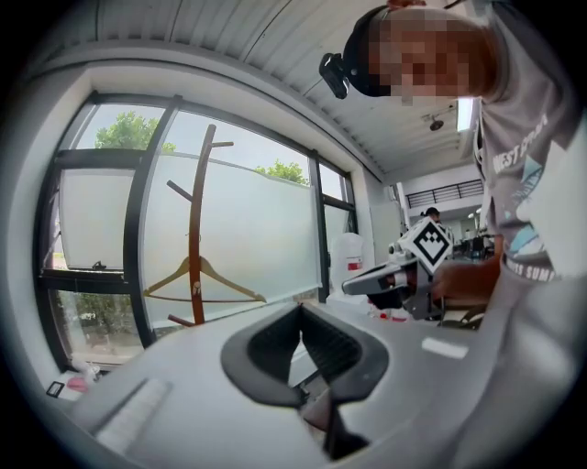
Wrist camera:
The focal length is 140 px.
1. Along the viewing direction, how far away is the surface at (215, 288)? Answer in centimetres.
93
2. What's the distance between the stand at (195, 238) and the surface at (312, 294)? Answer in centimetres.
146
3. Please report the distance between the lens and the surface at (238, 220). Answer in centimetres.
110
